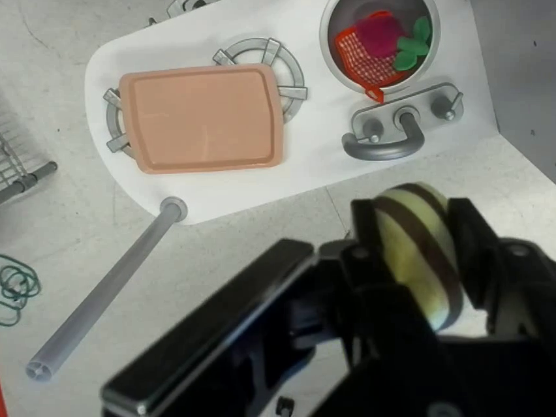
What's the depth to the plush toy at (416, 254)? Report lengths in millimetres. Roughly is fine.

154

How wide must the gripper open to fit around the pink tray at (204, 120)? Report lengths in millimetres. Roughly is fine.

151

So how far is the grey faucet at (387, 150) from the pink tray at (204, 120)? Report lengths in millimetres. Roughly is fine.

283

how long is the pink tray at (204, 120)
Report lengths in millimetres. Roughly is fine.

234

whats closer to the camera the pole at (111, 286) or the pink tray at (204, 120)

pole

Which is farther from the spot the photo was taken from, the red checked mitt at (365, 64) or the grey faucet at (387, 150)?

red checked mitt

